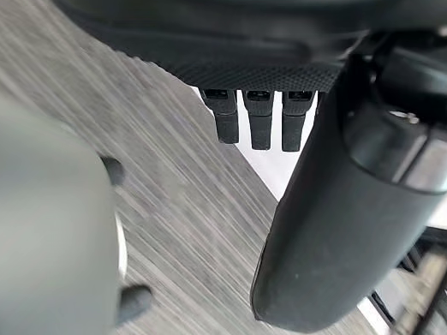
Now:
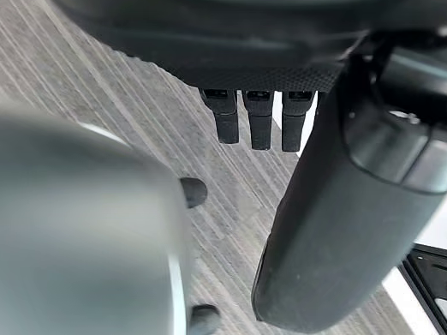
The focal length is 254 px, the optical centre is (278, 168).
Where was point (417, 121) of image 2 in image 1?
on the gripper
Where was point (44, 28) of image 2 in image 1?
out of view
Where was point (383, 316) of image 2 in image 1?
hidden
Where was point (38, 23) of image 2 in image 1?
out of view
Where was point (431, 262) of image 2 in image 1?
hidden
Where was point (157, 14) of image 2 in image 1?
on the gripper
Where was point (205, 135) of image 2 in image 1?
[120, 114]
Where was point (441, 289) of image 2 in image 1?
hidden
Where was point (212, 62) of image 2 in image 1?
on the gripper
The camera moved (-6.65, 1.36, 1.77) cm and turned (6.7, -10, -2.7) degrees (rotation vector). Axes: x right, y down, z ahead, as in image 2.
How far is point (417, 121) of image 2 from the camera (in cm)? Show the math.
Same point in image 1: it moves with the camera, so can't triangulate
Depth ≈ 4.0 cm
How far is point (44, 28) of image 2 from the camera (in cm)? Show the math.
Same point in image 1: out of view, so can't triangulate
Depth ≈ 50.1 cm
